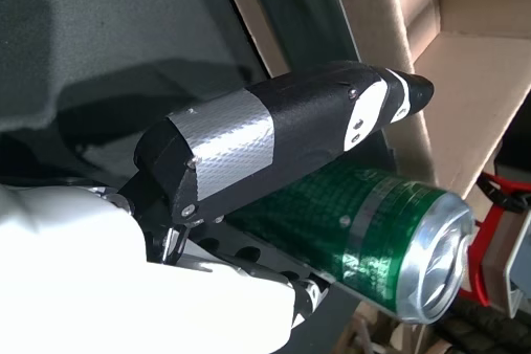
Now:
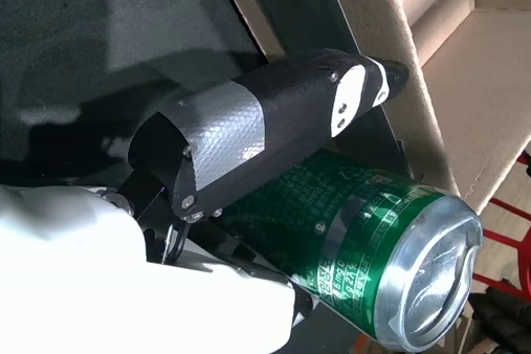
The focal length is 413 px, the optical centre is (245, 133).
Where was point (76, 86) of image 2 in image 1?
[108, 98]
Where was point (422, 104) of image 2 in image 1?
[415, 116]
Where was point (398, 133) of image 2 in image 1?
[391, 142]
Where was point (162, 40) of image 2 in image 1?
[183, 57]
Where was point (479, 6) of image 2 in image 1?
[444, 30]
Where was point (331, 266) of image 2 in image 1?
[356, 253]
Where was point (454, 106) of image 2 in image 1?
[428, 118]
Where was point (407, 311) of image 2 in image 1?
[423, 287]
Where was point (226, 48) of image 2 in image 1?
[235, 64]
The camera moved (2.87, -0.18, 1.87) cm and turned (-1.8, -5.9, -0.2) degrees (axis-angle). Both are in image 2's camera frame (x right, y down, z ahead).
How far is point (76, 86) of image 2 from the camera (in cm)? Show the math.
In image 1: (108, 98)
Lens distortion: small
Without the rotation = (108, 98) rotated by (1.8, 5.9, 0.2) degrees = (154, 86)
Shift in x = 154 − 76 = 78 px
Pixels from centre = 154 − 245 = -91 px
Depth = (focal length × move right − pixels from centre × move ahead) ÷ shift = (413 × 2.87 − (-91) × 1.87) ÷ 78 = (1185.31 − (-170.17)) ÷ 78 = 1355.48 ÷ 78 = 17.4 cm
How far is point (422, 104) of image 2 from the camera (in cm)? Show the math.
In image 1: (415, 116)
Lens distortion: small
Without the rotation = (415, 116) rotated by (1.8, 5.9, 0.2) degrees = (468, 102)
Shift in x = 468 − 422 = 46 px
Pixels from centre = 468 − 245 = 223 px
Depth = (focal length × move right − pixels from centre × move ahead) ÷ shift = (413 × 2.87 − 223 × 1.87) ÷ 46 = (1185.31 − 417.01) ÷ 46 = 768.3 ÷ 46 = 16.7 cm
